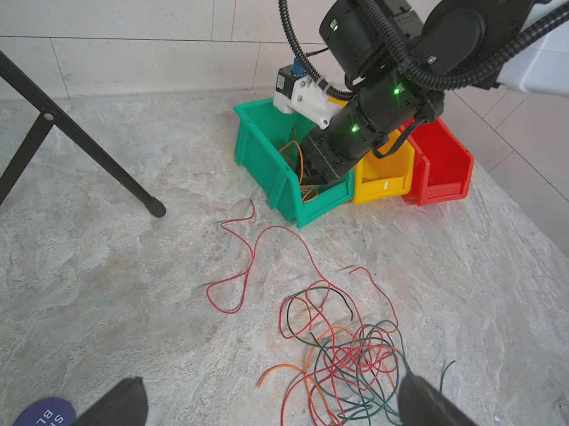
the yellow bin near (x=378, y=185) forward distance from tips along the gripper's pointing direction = 36.7 cm
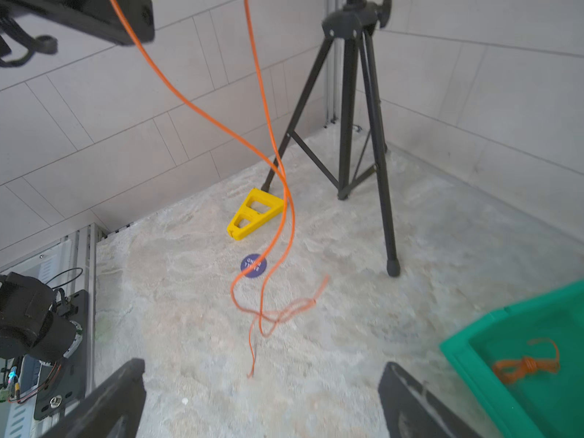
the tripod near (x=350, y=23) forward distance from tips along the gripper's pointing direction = 29.5 cm
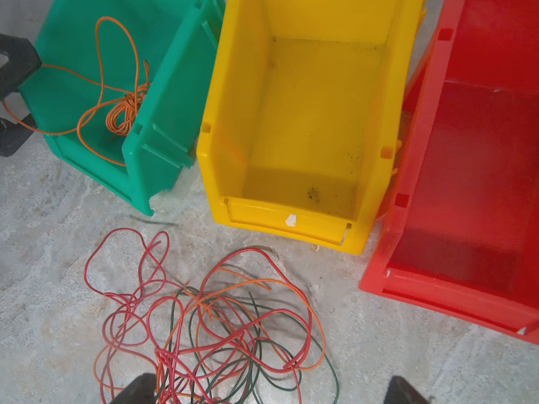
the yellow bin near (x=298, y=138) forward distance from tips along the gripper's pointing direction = 19.3 cm
